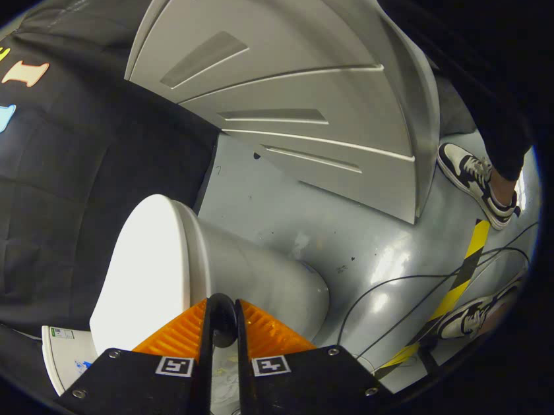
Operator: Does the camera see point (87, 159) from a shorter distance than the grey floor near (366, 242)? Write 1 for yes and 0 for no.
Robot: 0
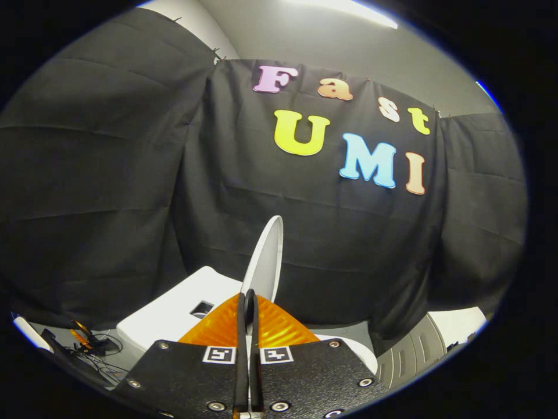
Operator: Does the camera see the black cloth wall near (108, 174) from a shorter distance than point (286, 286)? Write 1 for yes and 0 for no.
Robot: 1
